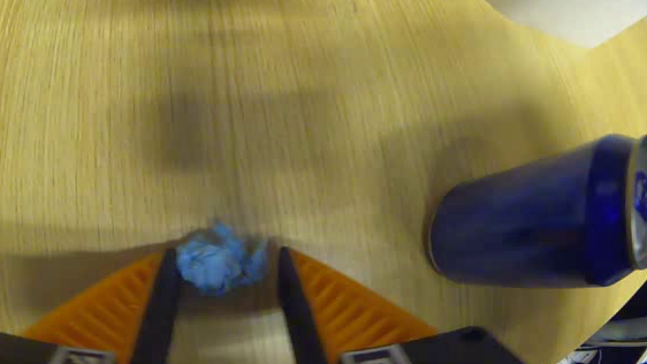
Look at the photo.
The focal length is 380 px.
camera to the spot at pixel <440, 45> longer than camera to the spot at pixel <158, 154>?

yes

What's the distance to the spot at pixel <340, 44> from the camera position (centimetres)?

17.3

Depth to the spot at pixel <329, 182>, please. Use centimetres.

16.6

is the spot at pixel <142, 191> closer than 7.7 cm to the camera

no

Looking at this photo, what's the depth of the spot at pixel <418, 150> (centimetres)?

18.4

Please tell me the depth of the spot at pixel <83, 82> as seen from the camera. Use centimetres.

12.7

